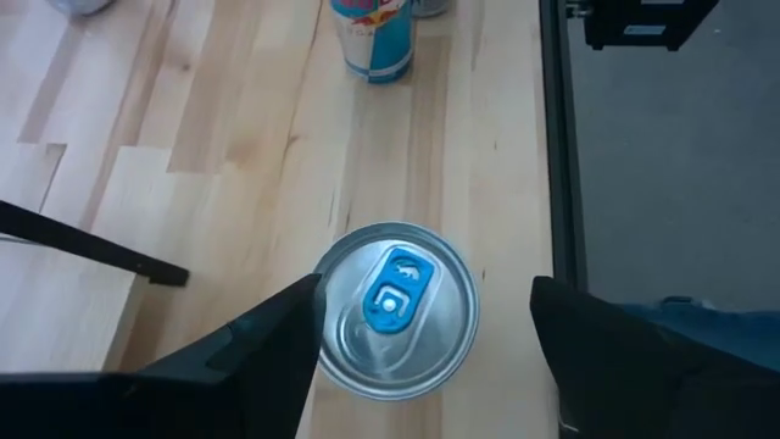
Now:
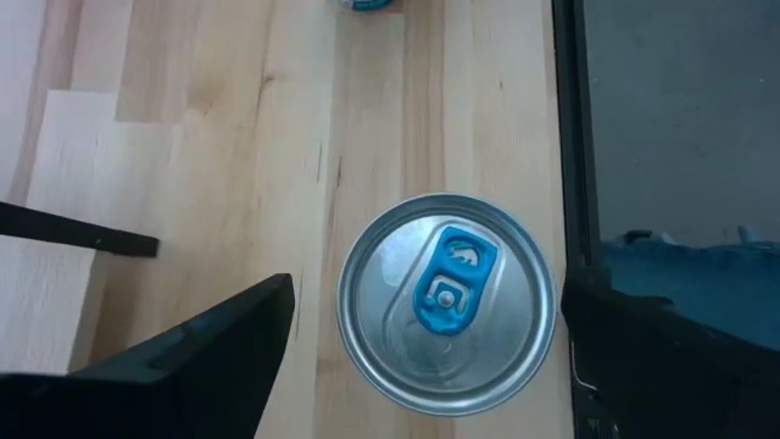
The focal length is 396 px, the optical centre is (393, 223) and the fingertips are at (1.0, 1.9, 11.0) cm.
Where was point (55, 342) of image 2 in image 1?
[92, 354]
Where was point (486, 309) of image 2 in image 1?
[422, 314]
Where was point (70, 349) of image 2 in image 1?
[103, 361]
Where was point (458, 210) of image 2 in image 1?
[407, 236]
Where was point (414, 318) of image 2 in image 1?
[363, 319]
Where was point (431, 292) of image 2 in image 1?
[378, 299]
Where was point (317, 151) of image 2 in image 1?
[330, 199]
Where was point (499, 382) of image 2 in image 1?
[431, 375]
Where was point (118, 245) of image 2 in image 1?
[155, 273]
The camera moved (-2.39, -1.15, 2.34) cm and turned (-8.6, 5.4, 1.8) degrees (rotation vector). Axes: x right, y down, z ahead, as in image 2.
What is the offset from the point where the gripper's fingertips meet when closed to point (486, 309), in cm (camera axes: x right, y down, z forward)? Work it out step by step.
Same point in image 1: (422, 314)
Lens distortion: small
Without the rotation = (422, 314) rotated by (8.6, -5.4, -1.8) degrees = (386, 253)
Shift in x = 386 − 486 = -100 px
Pixels from centre = 386 − 393 = -7 px
Depth = (focal length × move right − pixels from centre × move ahead) / shift = (396 × (-2.39) − (-7) × 2.34) / (-100) = (-946.44 − (-16.38)) / (-100) = -930.06 / (-100) = 9.3 cm
Right of the camera = (x − centre x) × depth / focal length = (486 − 393) × 9.3 / 396 = 2.2 cm
Down from the camera = (y − centre y) × depth / focal length = (309 − 223) × 9.3 / 396 = 2.0 cm
From the fingertips = (right, down, depth) − fingertips = (2.2, 2.0, 9.3) − (1.0, 1.9, 11.0) = (1.2, 0.1, -1.7) cm
Is that point where the fingertips would close? yes
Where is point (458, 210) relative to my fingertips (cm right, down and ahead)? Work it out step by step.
Same point in image 1: (407, 236)
Lens distortion: small
Without the rotation = (407, 236) rotated by (8.6, -5.4, -1.8) degrees = (369, 176)
Shift in x = 369 − 458 = -89 px
Pixels from centre = 369 − 393 = -24 px
Depth = (focal length × move right − pixels from centre × move ahead) / shift = (396 × (-2.39) − (-24) × 2.34) / (-89) = (-946.44 − (-56.16)) / (-89) = -890.28 / (-89) = 10.0 cm
Right of the camera = (x − centre x) × depth / focal length = (458 − 393) × 10.0 / 396 = 1.6 cm
Down from the camera = (y − centre y) × depth / focal length = (210 − 223) × 10.0 / 396 = -0.3 cm
From the fingertips = (right, down, depth) − fingertips = (1.6, -0.3, 10.0) − (1.0, 1.9, 11.0) = (0.6, -2.2, -1.0) cm
Is that point where the fingertips would close? no
